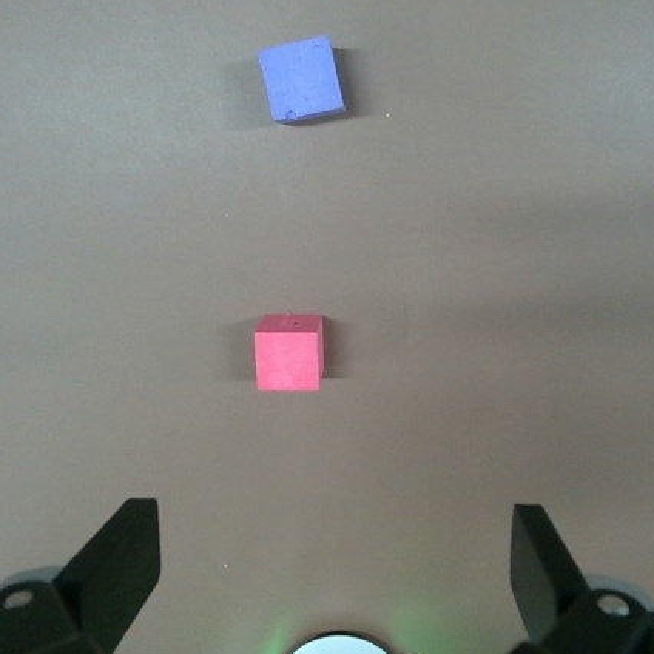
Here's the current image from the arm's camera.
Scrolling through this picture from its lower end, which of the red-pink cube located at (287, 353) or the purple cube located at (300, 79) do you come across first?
the red-pink cube
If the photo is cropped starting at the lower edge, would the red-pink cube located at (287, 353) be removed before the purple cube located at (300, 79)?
yes
